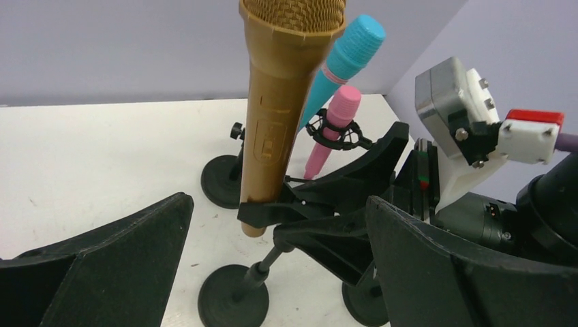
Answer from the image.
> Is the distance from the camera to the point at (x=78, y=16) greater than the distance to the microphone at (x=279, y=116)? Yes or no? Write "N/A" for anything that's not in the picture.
yes
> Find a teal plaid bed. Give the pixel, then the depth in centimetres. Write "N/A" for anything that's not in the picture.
N/A
